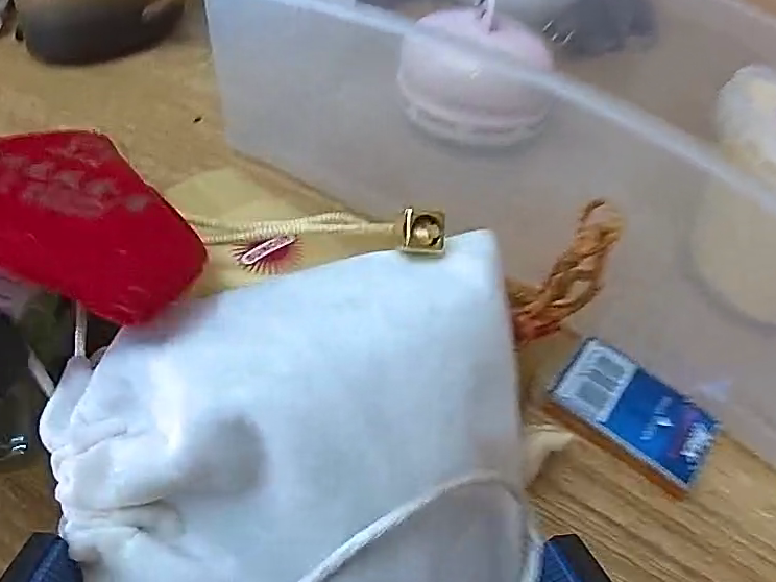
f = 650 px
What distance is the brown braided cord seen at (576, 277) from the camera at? About 5.9 inches
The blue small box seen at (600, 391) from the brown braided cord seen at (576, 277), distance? About 1.2 inches
